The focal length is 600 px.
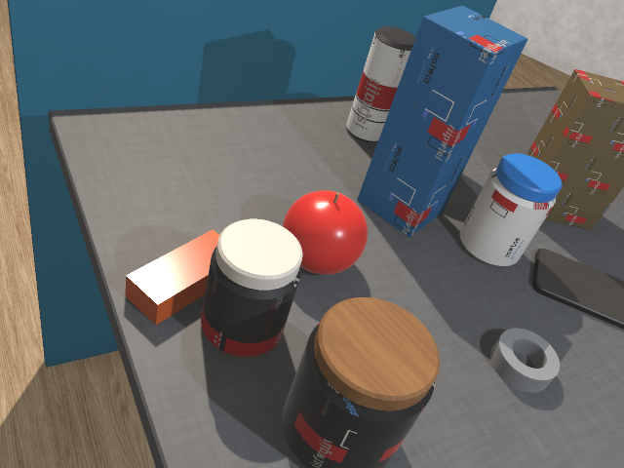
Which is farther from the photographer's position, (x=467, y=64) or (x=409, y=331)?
(x=467, y=64)

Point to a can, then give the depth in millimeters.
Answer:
[379,82], 704 millimeters

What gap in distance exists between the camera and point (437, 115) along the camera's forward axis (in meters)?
0.56

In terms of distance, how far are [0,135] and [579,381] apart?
5.849 feet

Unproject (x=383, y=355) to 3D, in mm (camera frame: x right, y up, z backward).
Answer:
(45, -76, -374)

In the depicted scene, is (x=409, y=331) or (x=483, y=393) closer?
(x=409, y=331)

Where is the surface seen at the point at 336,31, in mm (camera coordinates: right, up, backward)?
(42, 346, -1023)

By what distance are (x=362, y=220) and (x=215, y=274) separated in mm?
161

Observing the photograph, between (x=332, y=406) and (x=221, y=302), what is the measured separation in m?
0.12

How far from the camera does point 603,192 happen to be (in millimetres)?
693

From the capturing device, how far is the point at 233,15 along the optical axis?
3.003 feet

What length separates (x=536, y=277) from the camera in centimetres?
62.6

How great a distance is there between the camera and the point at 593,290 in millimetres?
631

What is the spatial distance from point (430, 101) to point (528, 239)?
0.18 meters

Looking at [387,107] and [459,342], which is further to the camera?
[387,107]

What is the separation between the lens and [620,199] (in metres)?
0.81

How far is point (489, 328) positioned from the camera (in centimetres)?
56.5

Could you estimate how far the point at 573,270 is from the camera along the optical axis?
64.9 centimetres
